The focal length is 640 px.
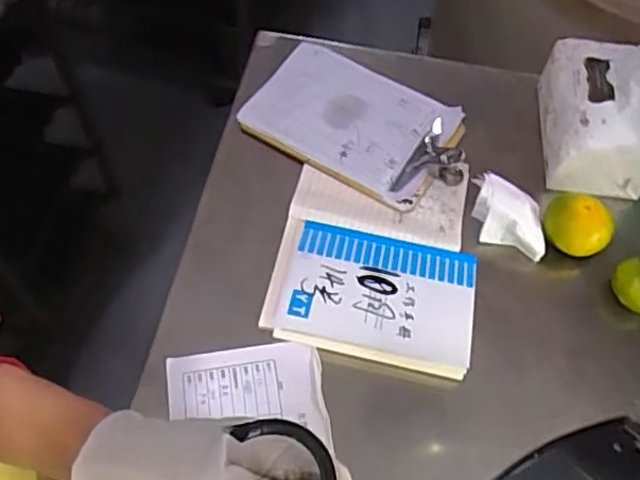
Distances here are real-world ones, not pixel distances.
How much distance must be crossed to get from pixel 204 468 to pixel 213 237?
39.3 centimetres

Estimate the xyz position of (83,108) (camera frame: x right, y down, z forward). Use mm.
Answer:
(-440, -244, 1185)

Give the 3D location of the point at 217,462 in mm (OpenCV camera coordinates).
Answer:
(-41, 88, 252)

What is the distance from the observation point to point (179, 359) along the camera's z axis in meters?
0.55

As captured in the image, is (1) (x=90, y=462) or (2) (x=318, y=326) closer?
(1) (x=90, y=462)

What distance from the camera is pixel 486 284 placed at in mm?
654

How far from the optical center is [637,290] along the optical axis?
58.4 centimetres

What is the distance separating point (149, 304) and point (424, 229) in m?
0.80

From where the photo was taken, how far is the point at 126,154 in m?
1.27

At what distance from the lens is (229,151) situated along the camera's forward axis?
0.67 m

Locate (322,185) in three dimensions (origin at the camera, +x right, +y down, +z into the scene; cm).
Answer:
(0.2, -5.6, 65.5)

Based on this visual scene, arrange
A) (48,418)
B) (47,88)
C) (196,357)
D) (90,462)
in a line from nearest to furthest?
(90,462) < (48,418) < (196,357) < (47,88)

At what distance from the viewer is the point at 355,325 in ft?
1.82

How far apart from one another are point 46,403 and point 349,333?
11.55 inches

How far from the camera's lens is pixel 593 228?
1.972 ft

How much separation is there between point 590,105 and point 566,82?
0.04m

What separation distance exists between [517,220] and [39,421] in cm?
46.0

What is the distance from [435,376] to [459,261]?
0.376ft

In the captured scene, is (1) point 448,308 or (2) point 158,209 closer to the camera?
(1) point 448,308

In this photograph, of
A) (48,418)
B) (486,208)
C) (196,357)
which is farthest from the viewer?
(486,208)

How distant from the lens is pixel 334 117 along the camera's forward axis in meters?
0.69

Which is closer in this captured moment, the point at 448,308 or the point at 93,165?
the point at 448,308

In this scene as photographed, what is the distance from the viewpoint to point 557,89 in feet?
2.16
